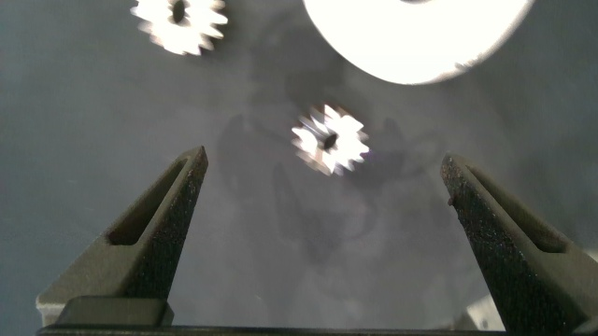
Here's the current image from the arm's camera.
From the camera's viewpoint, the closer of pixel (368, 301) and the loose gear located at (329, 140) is the loose gear located at (329, 140).
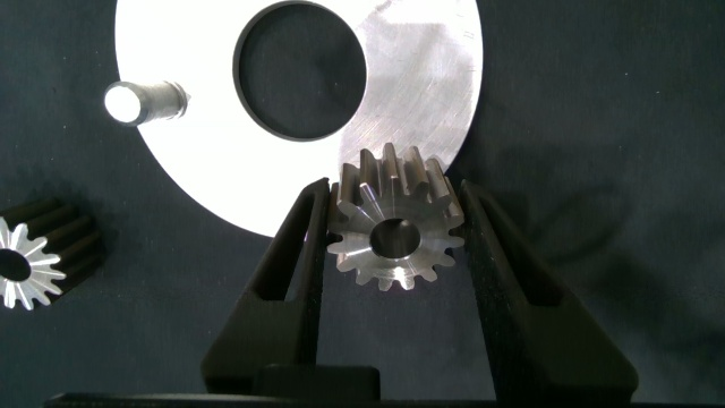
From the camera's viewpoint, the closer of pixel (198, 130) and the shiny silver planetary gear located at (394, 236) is the shiny silver planetary gear located at (394, 236).
